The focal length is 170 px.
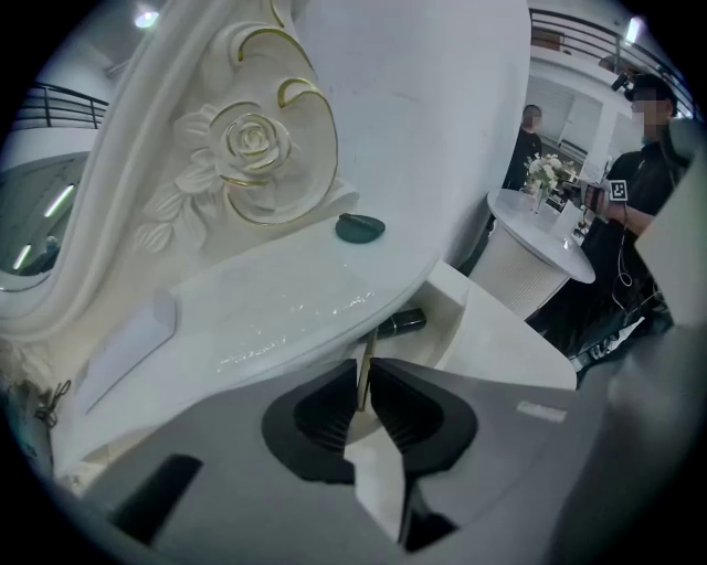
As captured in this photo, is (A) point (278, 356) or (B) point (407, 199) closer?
(A) point (278, 356)

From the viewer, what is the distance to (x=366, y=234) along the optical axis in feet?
0.55

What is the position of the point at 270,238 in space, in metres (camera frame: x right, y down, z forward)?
(-0.092, -0.043, 0.161)

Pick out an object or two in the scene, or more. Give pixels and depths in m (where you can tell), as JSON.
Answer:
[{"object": "black tube", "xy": [401, 322], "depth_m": 0.166}, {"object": "open vanity drawer", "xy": [494, 339], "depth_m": 0.179}, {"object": "thin gold stick", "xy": [367, 363]}]

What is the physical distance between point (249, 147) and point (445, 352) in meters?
0.21

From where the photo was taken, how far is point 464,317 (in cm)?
12.5

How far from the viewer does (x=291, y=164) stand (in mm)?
128

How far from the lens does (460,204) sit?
536 mm

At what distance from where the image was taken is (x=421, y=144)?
0.817 ft

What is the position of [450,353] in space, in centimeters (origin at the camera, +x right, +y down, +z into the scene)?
(7.2, 5.7, 11.4)

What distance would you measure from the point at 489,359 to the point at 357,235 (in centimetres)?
21.7

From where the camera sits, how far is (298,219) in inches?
6.65

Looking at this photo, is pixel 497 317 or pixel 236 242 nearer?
pixel 236 242

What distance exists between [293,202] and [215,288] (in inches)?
4.36

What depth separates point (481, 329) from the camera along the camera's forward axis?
0.19m

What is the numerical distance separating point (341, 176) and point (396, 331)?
0.691 ft

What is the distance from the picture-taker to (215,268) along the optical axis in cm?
13.6

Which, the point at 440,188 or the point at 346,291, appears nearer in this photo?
the point at 346,291
